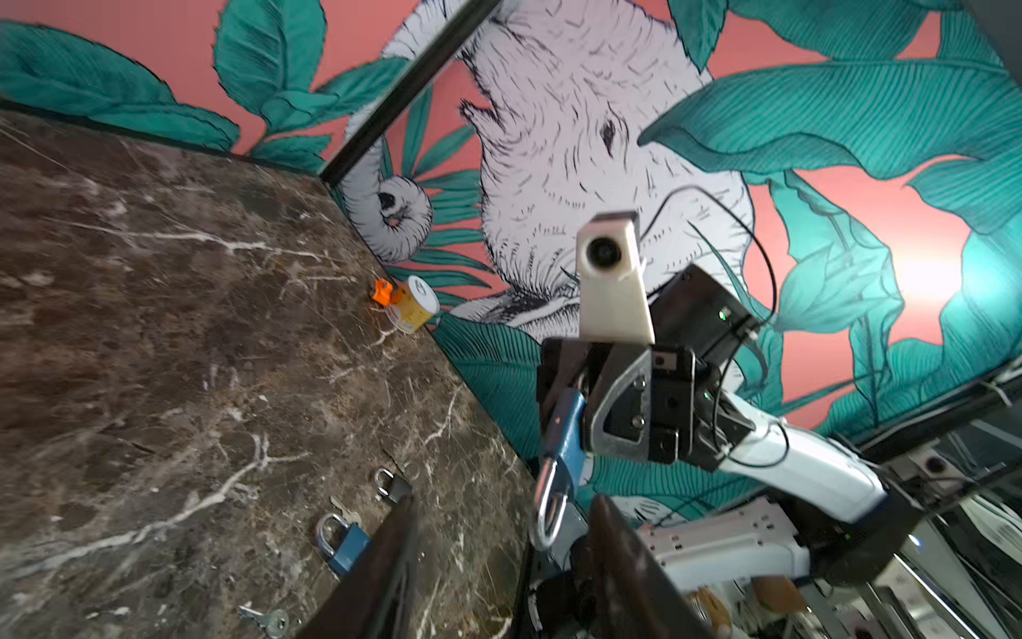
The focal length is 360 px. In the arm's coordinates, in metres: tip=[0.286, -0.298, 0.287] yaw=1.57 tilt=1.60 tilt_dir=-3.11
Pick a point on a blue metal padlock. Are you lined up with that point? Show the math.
Blue metal padlock: at (342, 555)
Where the gripper would land if it went straight down: below the image
Gap right in the image ~ 0.083 m
Gap up in the image ~ 0.144 m
Image right, in the arm's axes = (cos(yaw), sin(yaw)) = (cos(1.57), sin(1.57)) = (0.001, 1.000)
Image up, in the arm's axes = (-sin(yaw), cos(yaw)) = (-1.000, 0.001)
Move = gap right * image right + gap up * image up = 0.083 * (0.001, 1.000) + 0.144 * (-1.000, 0.001) = (-0.144, 0.083) m
New position = tip + move = (0.286, -0.298) + (-0.144, 0.083) = (0.142, -0.215) m
Length of the move = sqrt((-0.144)**2 + 0.083**2) = 0.166 m
Lined up (within 0.02 m)? 0.166 >= 0.02, so no
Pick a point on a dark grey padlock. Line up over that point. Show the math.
Dark grey padlock: at (392, 484)
Where the gripper would land if it went straight down: below the image
Gap right in the image ~ 0.111 m
Gap up in the image ~ 0.234 m
Image right, in the arm's axes = (cos(yaw), sin(yaw)) = (cos(1.57), sin(1.57)) = (0.001, 1.000)
Image up, in the arm's axes = (-sin(yaw), cos(yaw)) = (-1.000, 0.001)
Move = gap right * image right + gap up * image up = 0.111 * (0.001, 1.000) + 0.234 * (-1.000, 0.001) = (-0.234, 0.111) m
New position = tip + move = (0.286, -0.298) + (-0.234, 0.111) = (0.052, -0.187) m
Length of the move = sqrt((-0.234)**2 + 0.111**2) = 0.259 m
Lined up already (within 0.02 m)? 0.259 >= 0.02, so no
